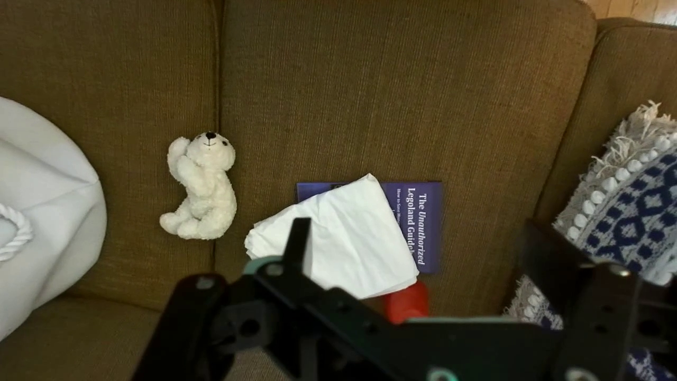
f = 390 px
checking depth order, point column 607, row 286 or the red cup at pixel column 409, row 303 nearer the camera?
It's point column 607, row 286.

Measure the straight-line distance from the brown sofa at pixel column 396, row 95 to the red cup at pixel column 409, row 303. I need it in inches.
Looks like 12.9 inches.

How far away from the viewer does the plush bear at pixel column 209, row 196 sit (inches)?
About 23.9 inches.

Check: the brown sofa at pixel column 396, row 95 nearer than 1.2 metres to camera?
Yes.

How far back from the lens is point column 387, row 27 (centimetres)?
The camera is 54.8 centimetres from point column 387, row 27.

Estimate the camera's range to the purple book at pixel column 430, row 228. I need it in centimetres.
Looks like 62.2 centimetres.

